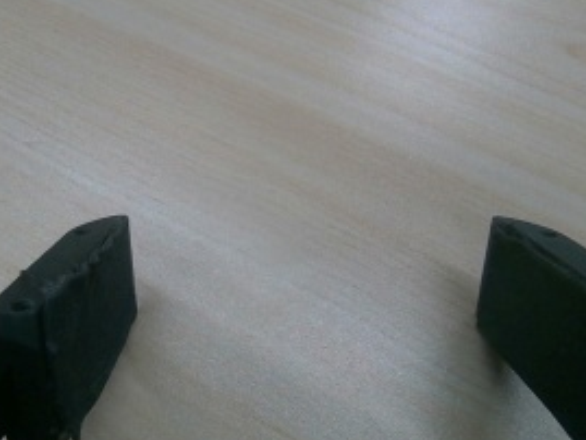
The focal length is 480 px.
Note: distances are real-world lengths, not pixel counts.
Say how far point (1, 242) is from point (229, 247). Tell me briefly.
The real-world distance between point (1, 242) and point (229, 247) is approximately 55mm.
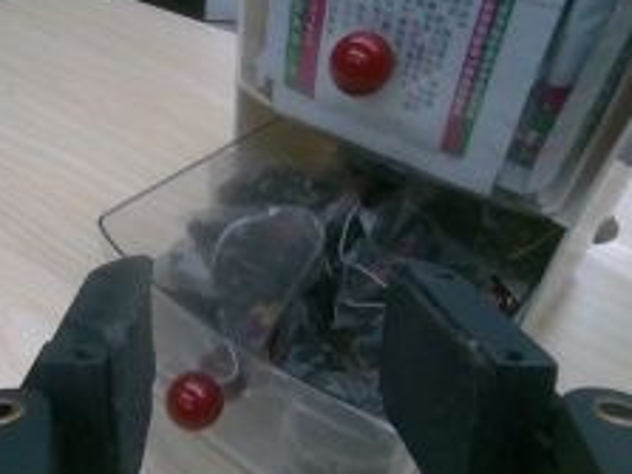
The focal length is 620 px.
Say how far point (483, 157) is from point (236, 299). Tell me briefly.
The real-world distance between point (483, 157) and point (236, 299) is approximately 84mm.
